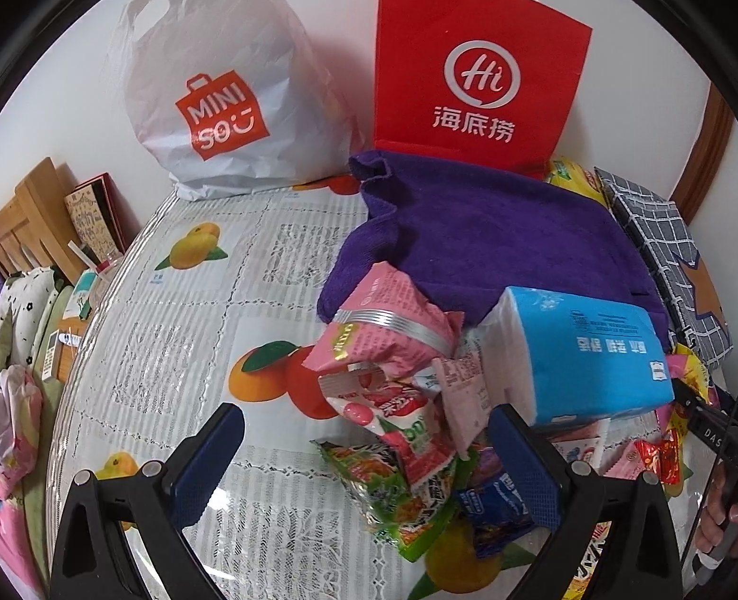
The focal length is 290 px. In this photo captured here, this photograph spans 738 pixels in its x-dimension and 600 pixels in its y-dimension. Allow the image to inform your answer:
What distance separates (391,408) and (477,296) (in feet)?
0.327

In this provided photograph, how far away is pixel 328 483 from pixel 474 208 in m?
0.301

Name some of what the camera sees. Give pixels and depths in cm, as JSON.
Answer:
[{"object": "shiny tablecloth", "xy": [190, 353], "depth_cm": 18.8}]

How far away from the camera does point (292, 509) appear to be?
131 millimetres

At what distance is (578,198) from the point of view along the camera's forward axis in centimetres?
30.9

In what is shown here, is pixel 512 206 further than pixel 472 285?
Yes

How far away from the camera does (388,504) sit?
0.100 m

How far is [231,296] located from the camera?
0.221 m

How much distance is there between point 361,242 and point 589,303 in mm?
167

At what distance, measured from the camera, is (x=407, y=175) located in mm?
317

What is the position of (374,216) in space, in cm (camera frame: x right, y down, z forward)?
(0.5, -6.8, 22.9)

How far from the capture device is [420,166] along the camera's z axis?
1.024 feet

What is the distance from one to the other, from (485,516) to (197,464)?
5.43 inches

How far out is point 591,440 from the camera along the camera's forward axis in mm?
125

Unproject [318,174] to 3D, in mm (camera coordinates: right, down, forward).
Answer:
(-59, -149, 321)

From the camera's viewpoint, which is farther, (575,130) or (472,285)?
(575,130)

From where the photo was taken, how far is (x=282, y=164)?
0.287 metres

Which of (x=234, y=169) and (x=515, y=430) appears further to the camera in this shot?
(x=234, y=169)
